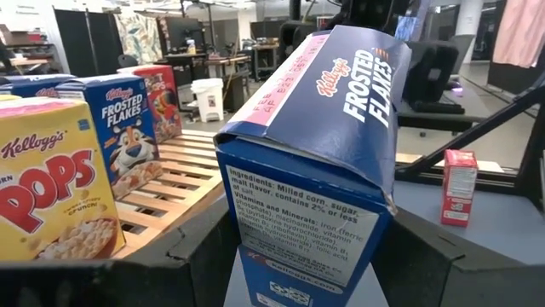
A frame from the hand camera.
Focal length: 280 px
**distance from the blue cereal box located at <305, 143> to the red box located at <461, 162> in cm? Number only.**
50.5

**What is the real-world size of the red box located at <461, 162> at its longest in cm? Number only.**
13.4

**Would you say the yellow box located at <60, 225> or the red box located at <461, 162> is farther from the camera?**
red box

